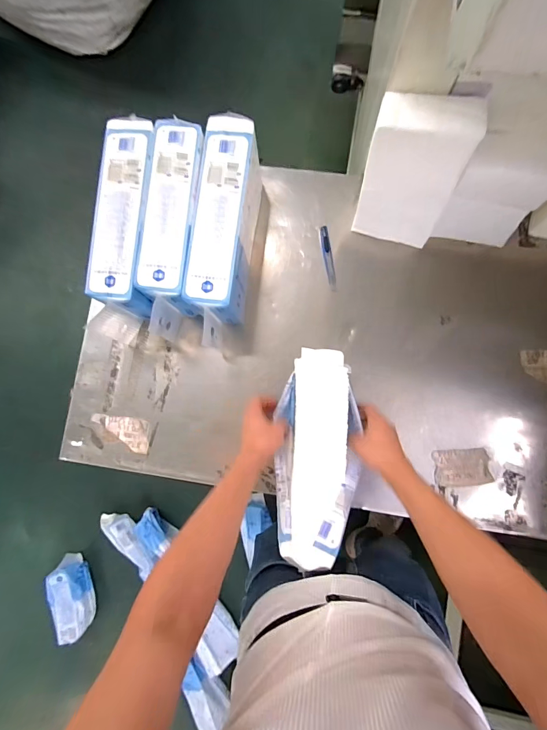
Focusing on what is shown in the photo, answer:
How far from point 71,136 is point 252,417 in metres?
1.895

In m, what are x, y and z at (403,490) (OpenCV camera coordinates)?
(0.187, 0.180, 0.505)

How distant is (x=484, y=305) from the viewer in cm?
74.3

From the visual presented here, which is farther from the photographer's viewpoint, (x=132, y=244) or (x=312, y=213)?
(x=312, y=213)

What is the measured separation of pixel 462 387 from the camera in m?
0.739

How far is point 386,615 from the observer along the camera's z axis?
0.445 meters

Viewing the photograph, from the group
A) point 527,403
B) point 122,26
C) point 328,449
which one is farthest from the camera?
point 122,26

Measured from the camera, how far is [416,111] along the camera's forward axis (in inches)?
21.00

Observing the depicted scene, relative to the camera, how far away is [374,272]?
30.10 inches

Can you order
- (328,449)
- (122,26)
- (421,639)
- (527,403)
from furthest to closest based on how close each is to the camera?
(122,26), (527,403), (328,449), (421,639)

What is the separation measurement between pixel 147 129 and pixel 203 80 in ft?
4.352

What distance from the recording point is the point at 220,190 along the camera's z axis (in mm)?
628

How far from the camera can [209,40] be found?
1535 millimetres

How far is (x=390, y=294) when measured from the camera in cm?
76.4

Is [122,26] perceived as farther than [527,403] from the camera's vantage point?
Yes

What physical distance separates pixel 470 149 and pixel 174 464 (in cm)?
76.8

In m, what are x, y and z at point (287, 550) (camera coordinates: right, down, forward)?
(0.021, 0.291, 0.552)

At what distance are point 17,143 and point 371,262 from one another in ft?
6.024

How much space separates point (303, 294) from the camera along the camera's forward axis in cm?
77.5

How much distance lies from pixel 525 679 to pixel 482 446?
46.9 centimetres

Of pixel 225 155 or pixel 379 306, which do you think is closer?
pixel 225 155

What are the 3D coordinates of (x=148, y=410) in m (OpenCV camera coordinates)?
(-0.266, 0.098, 0.752)

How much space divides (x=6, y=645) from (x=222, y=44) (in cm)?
270.8
